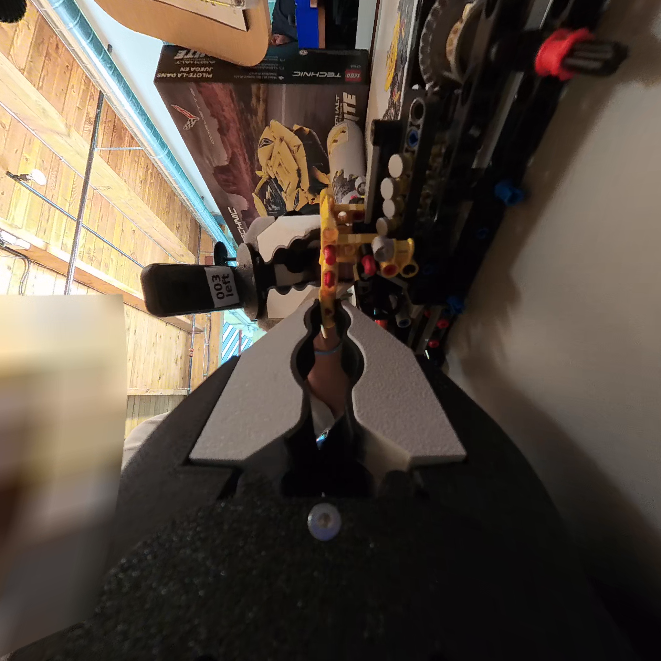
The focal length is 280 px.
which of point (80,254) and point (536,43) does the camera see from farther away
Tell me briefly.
My answer is point (80,254).
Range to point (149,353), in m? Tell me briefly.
Around 4.25 m.
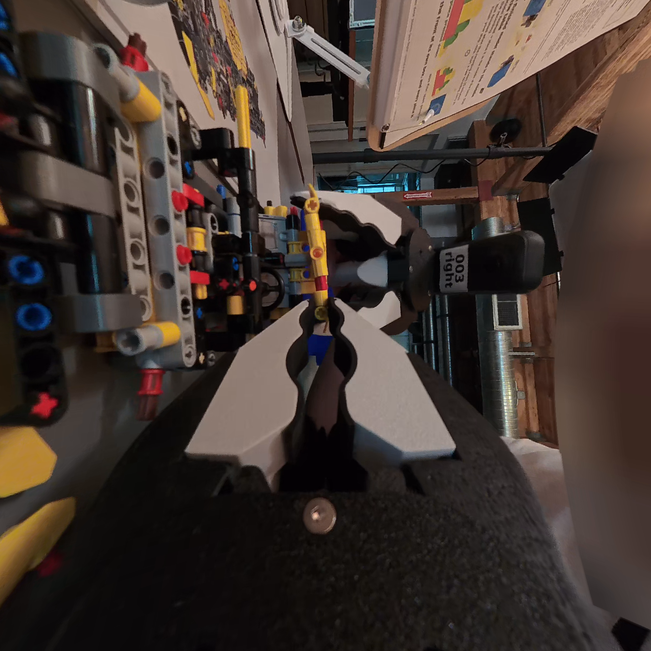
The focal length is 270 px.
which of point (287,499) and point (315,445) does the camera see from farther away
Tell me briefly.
My answer is point (315,445).
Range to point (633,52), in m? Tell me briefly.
Around 2.26 m.
